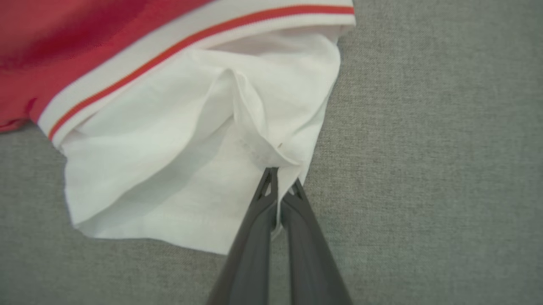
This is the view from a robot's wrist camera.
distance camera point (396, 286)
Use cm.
approximately 9.9 cm
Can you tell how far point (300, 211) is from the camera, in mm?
approximately 72 mm
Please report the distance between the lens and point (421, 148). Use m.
approximately 0.105 m
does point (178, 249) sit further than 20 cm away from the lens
no
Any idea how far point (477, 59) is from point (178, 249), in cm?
approximately 19.1 cm
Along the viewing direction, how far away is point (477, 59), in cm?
approximately 11.2 cm
